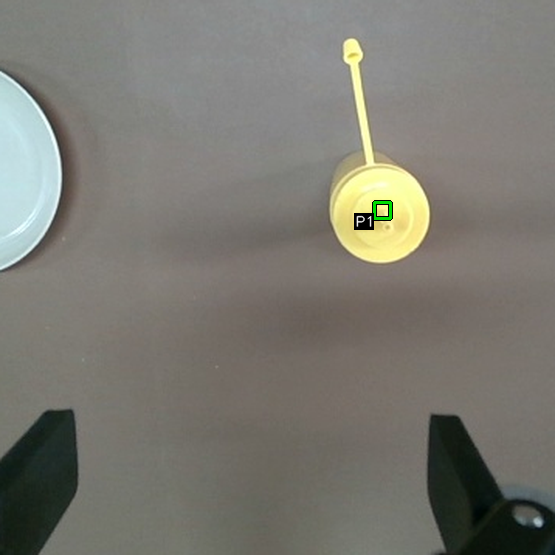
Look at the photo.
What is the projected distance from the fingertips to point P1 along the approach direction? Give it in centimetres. 21.5
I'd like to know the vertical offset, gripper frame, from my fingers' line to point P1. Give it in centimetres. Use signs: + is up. 3.5
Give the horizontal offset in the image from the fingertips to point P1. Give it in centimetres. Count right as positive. 6.6
